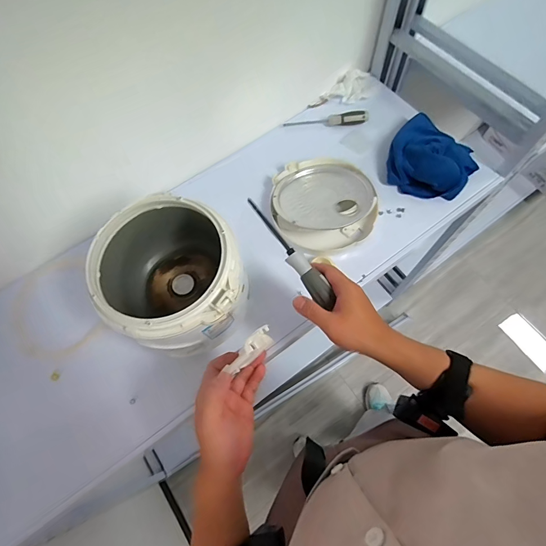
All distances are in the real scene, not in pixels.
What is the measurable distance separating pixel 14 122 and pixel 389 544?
81.0cm

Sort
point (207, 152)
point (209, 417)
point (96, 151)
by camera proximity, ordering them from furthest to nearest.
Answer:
point (207, 152) → point (96, 151) → point (209, 417)

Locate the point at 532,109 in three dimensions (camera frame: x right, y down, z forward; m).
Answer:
(0.508, -0.321, 0.673)

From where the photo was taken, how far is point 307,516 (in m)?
0.332

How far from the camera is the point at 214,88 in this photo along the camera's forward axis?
77.6 centimetres

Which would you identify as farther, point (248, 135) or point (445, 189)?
point (248, 135)

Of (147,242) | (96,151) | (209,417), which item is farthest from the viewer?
(96,151)

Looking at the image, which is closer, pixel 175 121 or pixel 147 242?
pixel 147 242

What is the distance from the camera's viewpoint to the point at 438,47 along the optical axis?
2.476ft

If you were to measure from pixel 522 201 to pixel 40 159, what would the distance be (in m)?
2.033

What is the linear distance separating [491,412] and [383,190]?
468 mm

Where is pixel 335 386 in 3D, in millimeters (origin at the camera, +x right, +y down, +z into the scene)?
(262, 481, 1446)

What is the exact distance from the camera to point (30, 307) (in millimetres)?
639

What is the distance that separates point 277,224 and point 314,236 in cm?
7.4

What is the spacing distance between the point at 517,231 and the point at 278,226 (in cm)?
155.7

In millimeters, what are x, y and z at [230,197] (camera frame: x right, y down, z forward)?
(-103, -183, 829)

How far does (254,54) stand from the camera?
749 mm

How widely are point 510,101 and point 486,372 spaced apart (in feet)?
1.823

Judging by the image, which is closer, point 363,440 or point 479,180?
point 363,440

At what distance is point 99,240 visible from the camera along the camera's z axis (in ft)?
1.540

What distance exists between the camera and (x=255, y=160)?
814 mm

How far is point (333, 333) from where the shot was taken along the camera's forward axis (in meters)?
0.431

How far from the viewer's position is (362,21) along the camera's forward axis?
2.378 ft
